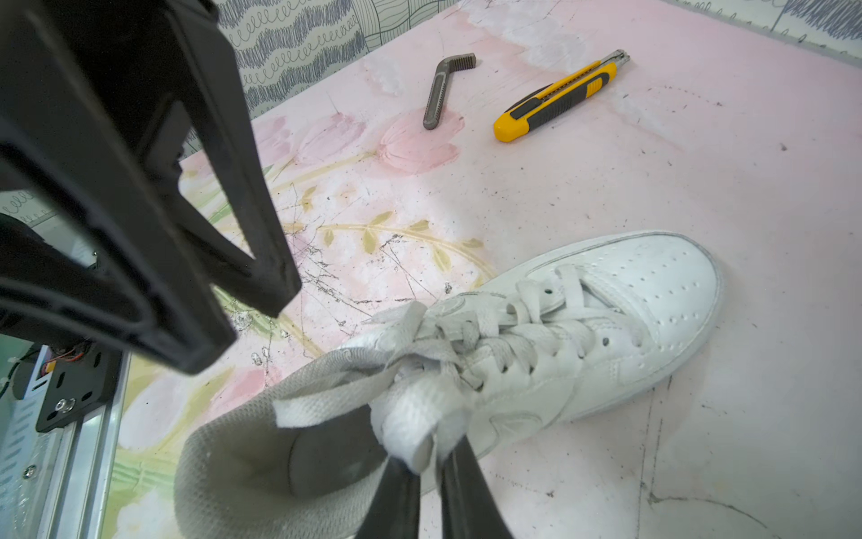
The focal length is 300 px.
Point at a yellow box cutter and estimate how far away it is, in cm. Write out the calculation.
Pixel: (552, 99)
Endpoints: (494, 133), (628, 56)
Apparent size = sqrt((628 - 494)**2 + (133 - 56)**2) = 155 px
Physical size ~ 15.9 cm
Distance = focal length * physical size / apparent size = 300 * 15.9 / 155 = 30.8 cm
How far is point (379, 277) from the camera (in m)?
0.277
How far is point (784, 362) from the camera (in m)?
0.174
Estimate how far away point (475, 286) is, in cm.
24.8
